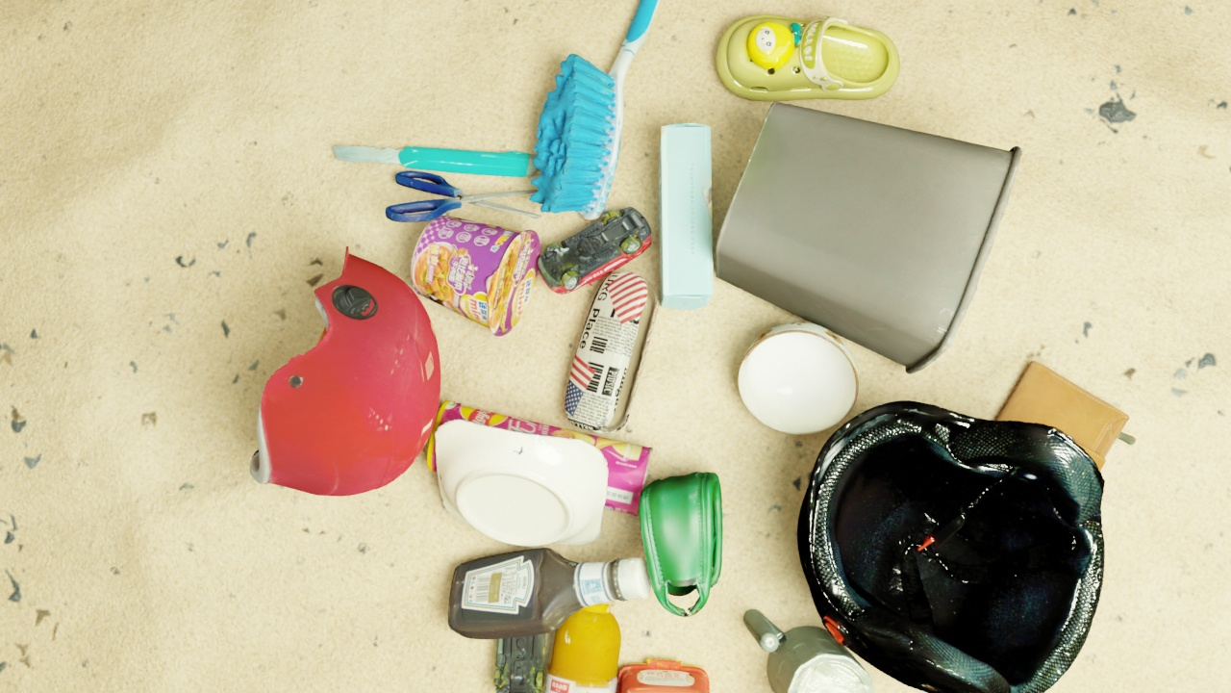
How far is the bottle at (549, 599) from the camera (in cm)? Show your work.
Opposite edges: (449, 605), (648, 573)
Real span parallel to the image plane: about 18.9 cm
Span in the image = sqrt((648 - 449)^2 + (605 - 573)^2) = 202 px
Focal length: about 880 px
Depth = focal length * real span / span in the image = 880 * 18.9 / 202 = 82.3 cm
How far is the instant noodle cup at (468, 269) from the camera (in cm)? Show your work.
Opposite edges: (412, 257), (532, 287)
Real span parallel to the image plane: about 12.2 cm
Span in the image = sqrt((532 - 412)^2 + (287 - 257)^2) = 124 px
Depth = focal length * real span / span in the image = 880 * 12.2 / 124 = 86.6 cm
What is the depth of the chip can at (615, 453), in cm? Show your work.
Opposite edges: (429, 436), (644, 486)
Real span parallel to the image plane: about 21.6 cm
Span in the image = sqrt((644 - 429)^2 + (486 - 436)^2) = 221 px
Depth = focal length * real span / span in the image = 880 * 21.6 / 221 = 86.0 cm
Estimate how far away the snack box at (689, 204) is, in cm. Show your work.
Opposite edges: (684, 123), (687, 309)
Real span parallel to the image plane: about 18.7 cm
Span in the image = sqrt((687 - 684)^2 + (309 - 123)^2) = 186 px
Depth = focal length * real span / span in the image = 880 * 18.7 / 186 = 88.5 cm
